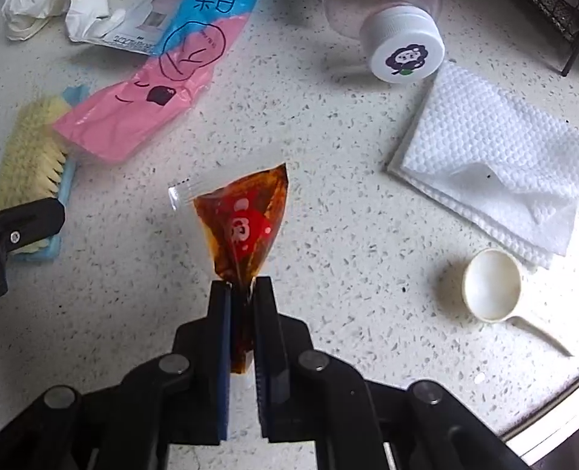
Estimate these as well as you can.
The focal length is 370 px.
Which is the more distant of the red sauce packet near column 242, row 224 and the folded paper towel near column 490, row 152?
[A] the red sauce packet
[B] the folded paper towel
B
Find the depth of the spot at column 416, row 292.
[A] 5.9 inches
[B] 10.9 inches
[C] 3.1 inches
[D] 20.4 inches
A
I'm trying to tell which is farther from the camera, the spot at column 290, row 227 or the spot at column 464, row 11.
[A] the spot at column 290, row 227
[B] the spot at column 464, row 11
B
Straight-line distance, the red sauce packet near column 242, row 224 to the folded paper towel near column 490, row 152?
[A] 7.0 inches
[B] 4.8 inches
B
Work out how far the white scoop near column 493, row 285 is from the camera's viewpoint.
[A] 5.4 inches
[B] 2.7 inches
A
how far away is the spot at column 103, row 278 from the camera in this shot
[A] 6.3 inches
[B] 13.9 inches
A
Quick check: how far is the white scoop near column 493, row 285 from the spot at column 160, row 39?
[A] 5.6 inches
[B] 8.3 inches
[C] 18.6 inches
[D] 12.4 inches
B
